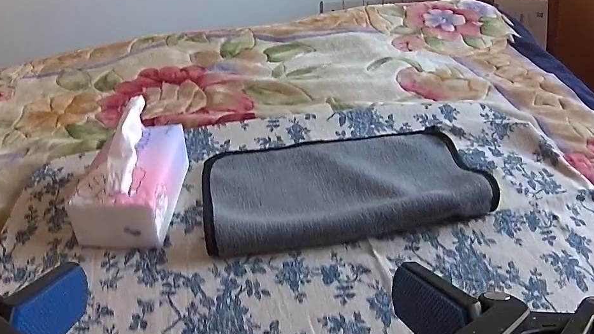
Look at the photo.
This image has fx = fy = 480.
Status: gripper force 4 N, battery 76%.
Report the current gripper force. 4 N
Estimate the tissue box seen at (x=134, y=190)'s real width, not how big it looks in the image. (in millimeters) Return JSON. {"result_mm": 98}
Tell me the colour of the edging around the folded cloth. The edging around the folded cloth is black.
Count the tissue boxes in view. There is one tissue box in view.
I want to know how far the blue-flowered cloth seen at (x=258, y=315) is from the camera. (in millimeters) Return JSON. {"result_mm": 363}
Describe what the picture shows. A tissue box and a folded cloth with a contrasting border lie on a flower-patterned cover spread over a bed, with gripper fingers at the bottom edge.
